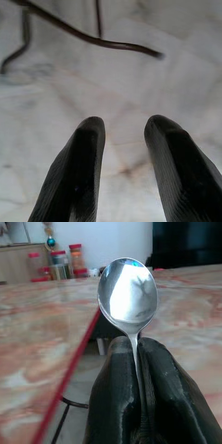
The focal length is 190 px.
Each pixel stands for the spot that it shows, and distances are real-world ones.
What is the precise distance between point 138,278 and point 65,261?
145.9cm

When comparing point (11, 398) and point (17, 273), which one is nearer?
point (11, 398)

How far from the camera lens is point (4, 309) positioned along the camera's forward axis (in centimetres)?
55.7

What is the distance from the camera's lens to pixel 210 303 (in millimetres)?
411

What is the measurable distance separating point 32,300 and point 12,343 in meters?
0.291

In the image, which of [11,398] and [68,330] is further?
[68,330]

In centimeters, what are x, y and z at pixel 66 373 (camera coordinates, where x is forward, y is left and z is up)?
(25.7, 6.1, -5.5)

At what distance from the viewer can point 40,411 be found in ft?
0.659

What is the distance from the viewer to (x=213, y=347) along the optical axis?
0.862 ft

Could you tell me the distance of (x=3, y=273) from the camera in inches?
41.52

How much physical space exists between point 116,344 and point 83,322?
1.075ft

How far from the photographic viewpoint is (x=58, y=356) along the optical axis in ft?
0.969

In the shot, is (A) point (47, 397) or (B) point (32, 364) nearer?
(A) point (47, 397)

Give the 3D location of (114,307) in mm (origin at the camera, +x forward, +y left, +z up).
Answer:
(117, -2, 16)

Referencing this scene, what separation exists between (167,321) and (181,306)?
8.5 centimetres

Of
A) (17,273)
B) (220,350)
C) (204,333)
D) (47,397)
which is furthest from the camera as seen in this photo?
(17,273)

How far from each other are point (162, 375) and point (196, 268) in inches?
33.33

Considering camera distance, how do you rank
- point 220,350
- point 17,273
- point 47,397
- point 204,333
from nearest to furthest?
point 47,397, point 220,350, point 204,333, point 17,273

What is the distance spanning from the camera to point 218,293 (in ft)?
1.509

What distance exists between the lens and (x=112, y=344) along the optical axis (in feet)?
0.306

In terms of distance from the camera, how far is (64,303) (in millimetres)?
550

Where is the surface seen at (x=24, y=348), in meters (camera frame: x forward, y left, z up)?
(0.332, 0.152, -0.027)

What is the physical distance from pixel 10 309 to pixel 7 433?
0.448 meters
